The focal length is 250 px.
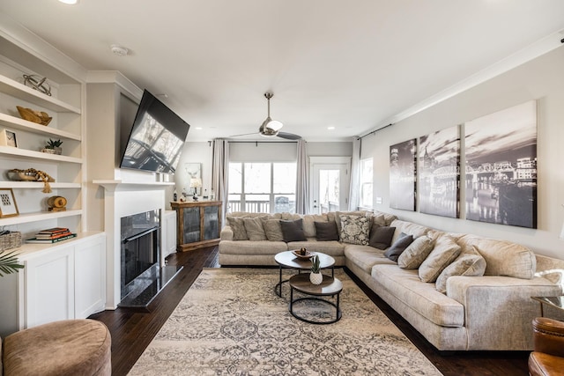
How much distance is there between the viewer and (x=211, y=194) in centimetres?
630

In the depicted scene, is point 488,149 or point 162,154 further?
point 162,154

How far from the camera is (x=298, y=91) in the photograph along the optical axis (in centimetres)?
337

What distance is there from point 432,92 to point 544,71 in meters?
1.19

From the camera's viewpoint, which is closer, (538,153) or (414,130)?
(538,153)

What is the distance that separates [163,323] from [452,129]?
159 inches

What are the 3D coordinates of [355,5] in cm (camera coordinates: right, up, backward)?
(52, 128, -176)

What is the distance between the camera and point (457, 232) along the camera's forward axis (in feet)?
10.4

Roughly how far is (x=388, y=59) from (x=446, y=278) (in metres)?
2.20

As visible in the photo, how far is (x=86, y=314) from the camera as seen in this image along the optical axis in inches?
101

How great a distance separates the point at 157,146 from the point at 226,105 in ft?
4.04

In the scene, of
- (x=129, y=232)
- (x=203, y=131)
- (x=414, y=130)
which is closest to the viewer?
(x=129, y=232)

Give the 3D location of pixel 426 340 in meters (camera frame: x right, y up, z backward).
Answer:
(1.31, -1.38, -2.27)

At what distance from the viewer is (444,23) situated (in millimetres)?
1947

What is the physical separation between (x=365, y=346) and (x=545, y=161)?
2284 millimetres

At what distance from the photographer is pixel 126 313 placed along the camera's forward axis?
9.07 feet

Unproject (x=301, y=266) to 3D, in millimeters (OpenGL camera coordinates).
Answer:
(237, -937, -2994)

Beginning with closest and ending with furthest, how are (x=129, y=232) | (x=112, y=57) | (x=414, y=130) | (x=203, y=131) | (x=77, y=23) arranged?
(x=77, y=23)
(x=112, y=57)
(x=129, y=232)
(x=414, y=130)
(x=203, y=131)

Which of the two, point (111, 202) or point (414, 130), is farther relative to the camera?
point (414, 130)

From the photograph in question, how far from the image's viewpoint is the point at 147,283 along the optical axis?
3.48 meters

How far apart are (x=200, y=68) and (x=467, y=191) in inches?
133

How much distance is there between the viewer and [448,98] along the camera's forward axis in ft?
10.9

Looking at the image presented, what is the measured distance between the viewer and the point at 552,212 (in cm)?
218
